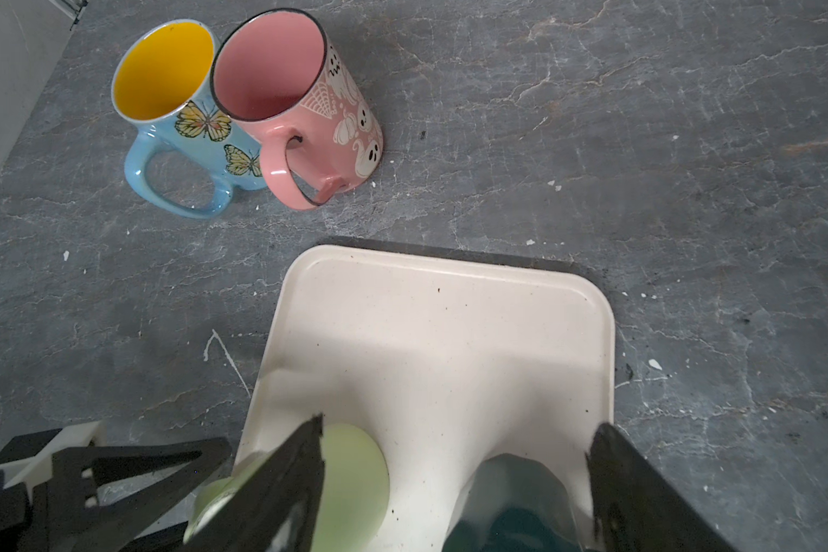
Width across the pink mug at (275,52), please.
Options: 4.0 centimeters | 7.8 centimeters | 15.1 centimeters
7.8 centimeters
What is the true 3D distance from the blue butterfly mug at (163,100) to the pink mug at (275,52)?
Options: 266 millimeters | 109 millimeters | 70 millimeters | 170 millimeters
109 millimeters
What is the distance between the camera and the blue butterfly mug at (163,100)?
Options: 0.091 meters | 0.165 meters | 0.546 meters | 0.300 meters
0.300 meters
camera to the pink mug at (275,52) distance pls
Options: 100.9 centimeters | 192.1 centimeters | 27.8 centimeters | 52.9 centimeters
27.8 centimeters
